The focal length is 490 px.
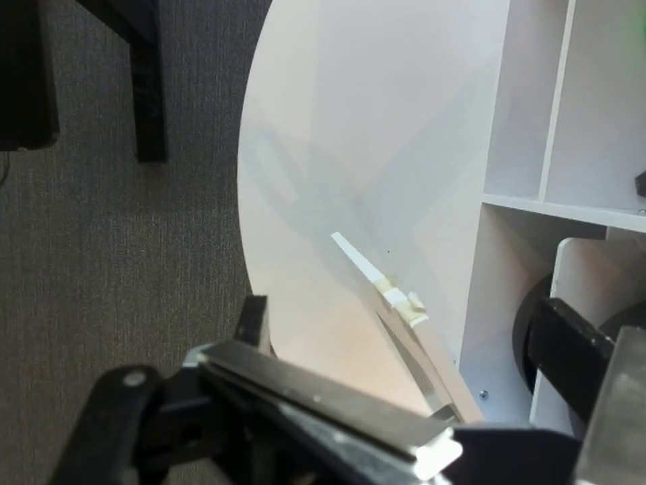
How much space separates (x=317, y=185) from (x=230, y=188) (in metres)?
0.76

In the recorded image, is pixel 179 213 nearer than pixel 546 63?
No

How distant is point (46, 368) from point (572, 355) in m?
1.44

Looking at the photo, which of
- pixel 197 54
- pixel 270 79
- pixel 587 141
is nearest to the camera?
pixel 587 141

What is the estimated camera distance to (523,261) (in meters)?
0.55

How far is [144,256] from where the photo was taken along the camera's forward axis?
4.146 feet

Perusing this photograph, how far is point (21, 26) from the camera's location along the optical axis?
39.9 centimetres

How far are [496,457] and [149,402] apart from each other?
0.228ft

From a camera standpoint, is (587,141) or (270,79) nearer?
(587,141)

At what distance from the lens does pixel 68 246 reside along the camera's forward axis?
4.060 feet

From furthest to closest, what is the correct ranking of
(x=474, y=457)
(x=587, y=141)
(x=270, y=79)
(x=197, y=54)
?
(x=197, y=54)
(x=270, y=79)
(x=587, y=141)
(x=474, y=457)

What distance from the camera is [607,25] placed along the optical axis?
0.38 meters

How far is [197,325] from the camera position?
4.305ft

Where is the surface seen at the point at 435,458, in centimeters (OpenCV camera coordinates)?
(1.8, 3.5, 8.0)

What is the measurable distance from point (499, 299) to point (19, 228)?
45.90 inches

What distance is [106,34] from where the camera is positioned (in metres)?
1.16

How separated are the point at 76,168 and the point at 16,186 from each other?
153 mm

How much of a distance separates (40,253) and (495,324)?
113.3 centimetres

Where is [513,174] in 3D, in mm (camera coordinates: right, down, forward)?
(191, -69, 504)

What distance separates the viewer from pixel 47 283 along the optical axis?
1249 millimetres

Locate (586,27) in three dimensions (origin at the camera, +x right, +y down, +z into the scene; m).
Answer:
(0.200, -0.164, 0.383)

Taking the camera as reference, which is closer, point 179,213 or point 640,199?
point 640,199

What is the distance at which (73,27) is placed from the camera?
3.774 ft
